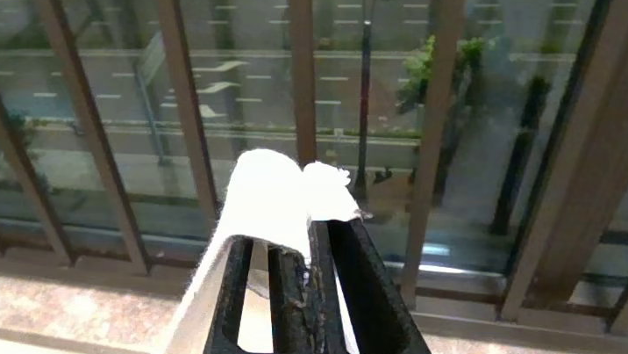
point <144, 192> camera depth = 78.9 centimetres
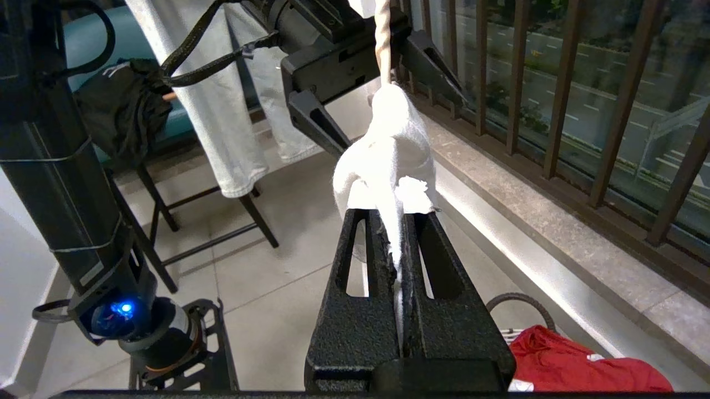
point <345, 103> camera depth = 160.6 centimetres
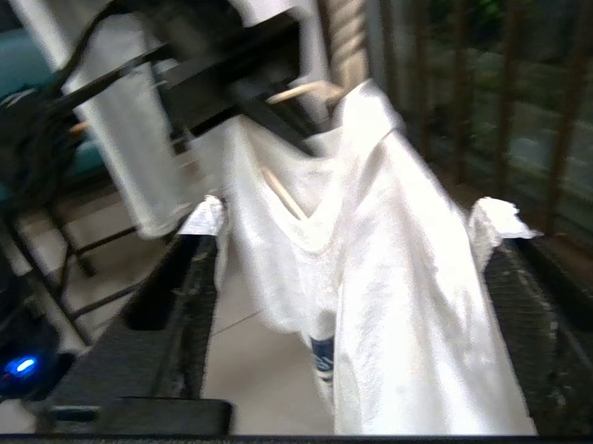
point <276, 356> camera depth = 111.6 centimetres
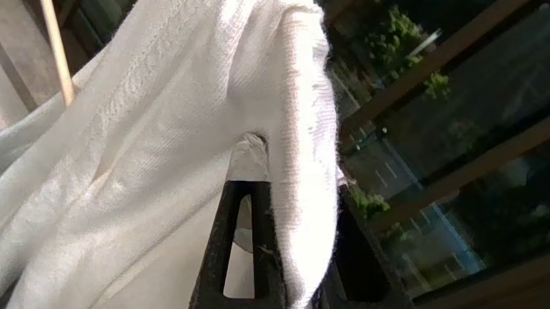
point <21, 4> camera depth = 98.2 centimetres
